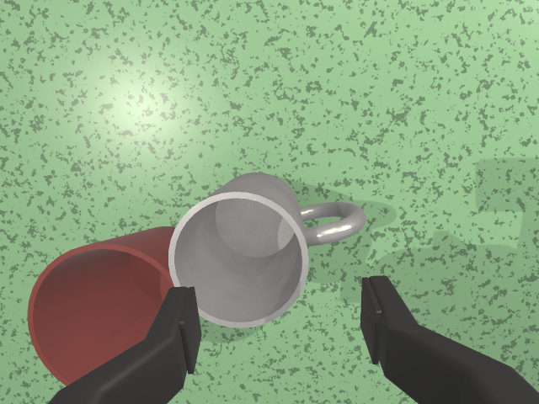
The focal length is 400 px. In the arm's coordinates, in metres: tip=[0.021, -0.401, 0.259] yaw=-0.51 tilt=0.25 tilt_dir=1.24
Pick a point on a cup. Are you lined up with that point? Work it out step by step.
Cup: pixel (98, 301)
Where the gripper would land: (284, 216)
Gap right in the image ≈ -0.127 m
Gap up in the image ≈ -0.043 m
Image right, in the arm's axes = (cos(yaw), sin(yaw)) = (cos(-0.51), sin(-0.51)) = (0.873, -0.488)
Image up, in the arm's axes = (-sin(yaw), cos(yaw)) = (0.488, 0.873)
Move = gap right · image right + gap up · image up = -0.127 · (0.873, -0.488) + (-0.043) · (0.488, 0.873) = (-0.132, 0.024) m
New position = tip + move = (0.021, -0.401) + (-0.132, 0.024) = (-0.111, -0.377) m
Length of the move = √((-0.132)² + 0.024²) = 0.134 m
Lined up (within 0.02 m)? 0.134 ≥ 0.02, so no
